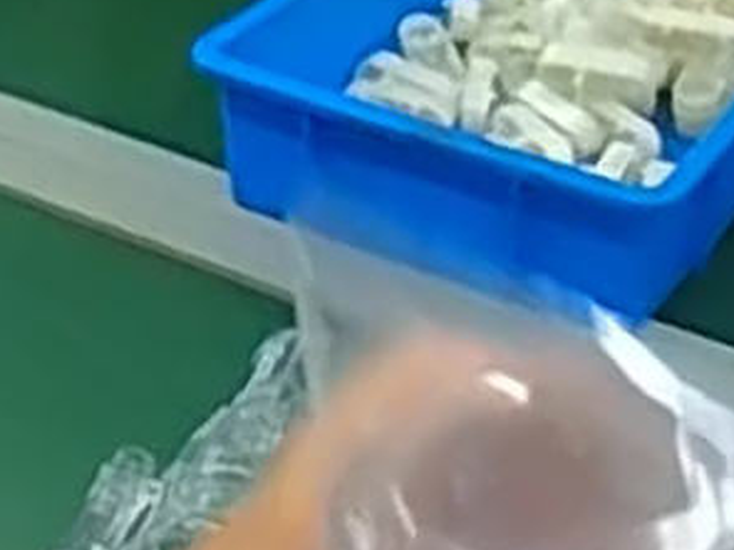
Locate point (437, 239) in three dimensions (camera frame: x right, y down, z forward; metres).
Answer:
(0.036, -0.018, 0.932)

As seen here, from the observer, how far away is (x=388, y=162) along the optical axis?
940 millimetres

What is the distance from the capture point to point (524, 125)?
1.061 metres

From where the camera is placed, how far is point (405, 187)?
0.940 metres

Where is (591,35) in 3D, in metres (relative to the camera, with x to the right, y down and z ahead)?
(0.128, -0.136, 1.068)

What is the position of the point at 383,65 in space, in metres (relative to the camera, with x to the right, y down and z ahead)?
(0.010, -0.122, 1.106)

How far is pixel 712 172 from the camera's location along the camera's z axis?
915mm

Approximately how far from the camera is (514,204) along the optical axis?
913 millimetres

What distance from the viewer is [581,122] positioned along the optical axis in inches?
41.53

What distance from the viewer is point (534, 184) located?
2.978 feet

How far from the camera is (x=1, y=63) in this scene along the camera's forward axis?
5.169ft

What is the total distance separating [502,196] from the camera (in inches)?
36.01
